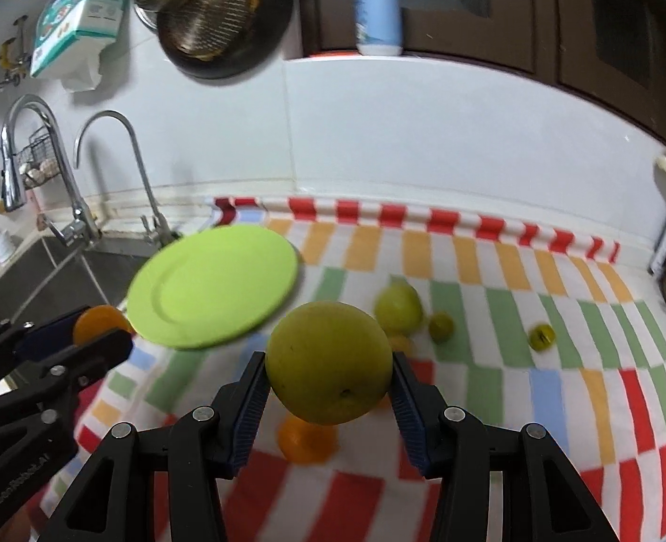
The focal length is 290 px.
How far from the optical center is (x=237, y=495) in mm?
155

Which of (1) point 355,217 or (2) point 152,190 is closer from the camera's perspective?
(1) point 355,217

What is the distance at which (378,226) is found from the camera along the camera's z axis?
0.432 m

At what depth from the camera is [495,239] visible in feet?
1.292

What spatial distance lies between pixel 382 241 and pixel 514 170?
0.228 meters

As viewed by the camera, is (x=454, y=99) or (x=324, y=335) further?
(x=454, y=99)

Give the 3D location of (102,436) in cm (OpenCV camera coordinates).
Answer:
(-21.4, 15.2, 17.3)

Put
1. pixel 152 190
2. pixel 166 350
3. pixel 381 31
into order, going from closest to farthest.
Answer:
pixel 166 350 → pixel 381 31 → pixel 152 190

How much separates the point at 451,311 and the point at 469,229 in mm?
167

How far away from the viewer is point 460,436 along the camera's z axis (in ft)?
0.214

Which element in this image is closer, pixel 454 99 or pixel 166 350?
pixel 166 350

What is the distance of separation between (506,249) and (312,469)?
1.258 feet

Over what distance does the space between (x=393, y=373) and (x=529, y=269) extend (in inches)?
13.67

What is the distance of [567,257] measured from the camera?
1.183 feet

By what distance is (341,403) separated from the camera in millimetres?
100

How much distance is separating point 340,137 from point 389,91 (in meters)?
0.098

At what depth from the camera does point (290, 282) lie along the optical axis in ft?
1.016

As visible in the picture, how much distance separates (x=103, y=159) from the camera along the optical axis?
47.7cm

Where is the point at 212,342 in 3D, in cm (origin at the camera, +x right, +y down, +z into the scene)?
(-12.1, 7.2, 26.9)

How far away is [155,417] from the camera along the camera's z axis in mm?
199

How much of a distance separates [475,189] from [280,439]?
399 mm

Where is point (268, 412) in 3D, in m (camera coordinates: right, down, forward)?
(-0.052, 0.114, 0.212)

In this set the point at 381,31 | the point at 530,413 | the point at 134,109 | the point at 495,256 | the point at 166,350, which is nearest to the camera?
the point at 530,413
